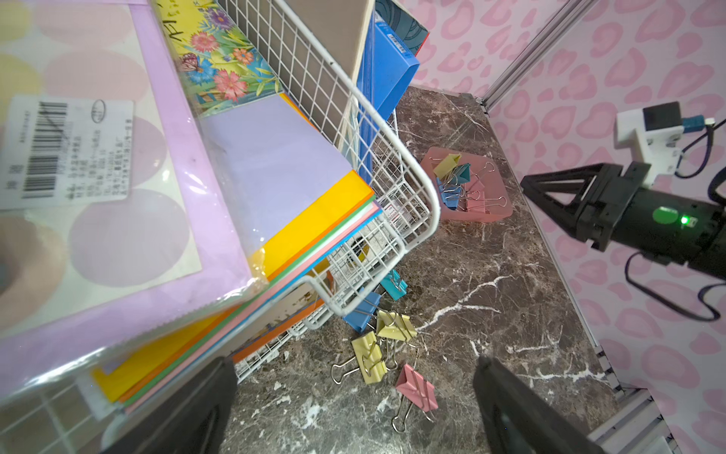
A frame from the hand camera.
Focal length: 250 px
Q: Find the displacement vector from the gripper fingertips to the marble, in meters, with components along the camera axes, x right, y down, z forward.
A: (0.233, 0.073, 0.349)
